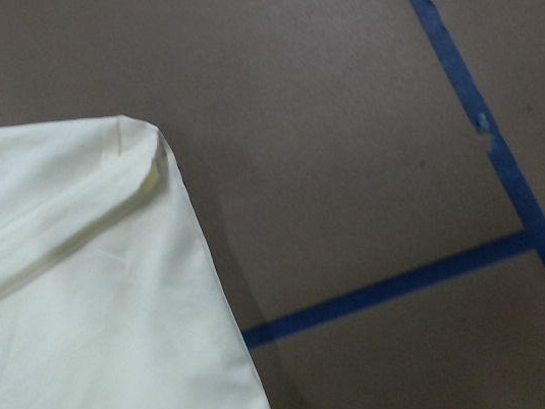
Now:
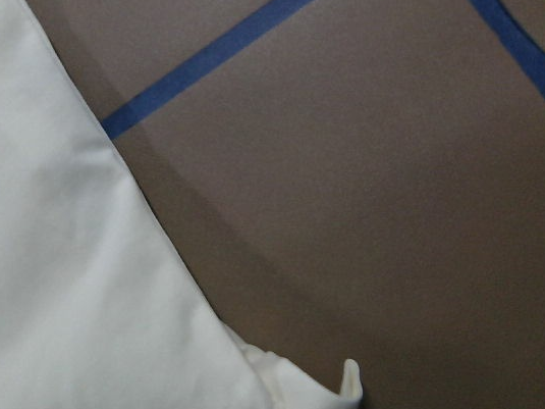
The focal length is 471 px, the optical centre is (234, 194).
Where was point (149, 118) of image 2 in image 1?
[290, 356]
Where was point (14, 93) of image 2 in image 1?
[180, 301]
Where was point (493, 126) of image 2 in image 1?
out of view
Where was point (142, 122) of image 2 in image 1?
[284, 358]
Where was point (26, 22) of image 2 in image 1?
[199, 245]
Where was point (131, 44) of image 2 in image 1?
[285, 289]
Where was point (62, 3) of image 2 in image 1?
[231, 237]
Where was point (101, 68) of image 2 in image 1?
[256, 302]
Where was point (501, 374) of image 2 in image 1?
out of view
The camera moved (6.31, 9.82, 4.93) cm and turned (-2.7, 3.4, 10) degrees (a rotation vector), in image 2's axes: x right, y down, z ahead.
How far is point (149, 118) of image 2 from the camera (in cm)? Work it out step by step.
In image 1: (290, 356)
Lens distortion: small
Corrected for the turn = (290, 356) rotated by (2.7, -3.4, -10) degrees = (286, 321)
Disparity in y = 321 - 118 = 203 px
Pixels from centre = 321 - 194 = 127 px
Depth = (focal length · move down - pixels from centre · move ahead) / disparity = (471 · 9.82 - 127 · 4.93) / 203 = (4625.22 - 626.11) / 203 = 3999.11 / 203 = 19.7 cm
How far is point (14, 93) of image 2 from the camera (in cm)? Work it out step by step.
In image 1: (180, 301)
Lens distortion: small
Corrected for the turn = (180, 301) rotated by (2.7, -3.4, -10) degrees = (170, 289)
Disparity in y = 289 - 93 = 196 px
Pixels from centre = 289 - 194 = 95 px
Depth = (focal length · move down - pixels from centre · move ahead) / disparity = (471 · 9.82 - 95 · 4.93) / 196 = (4625.22 - 468.35) / 196 = 4156.87 / 196 = 21.2 cm
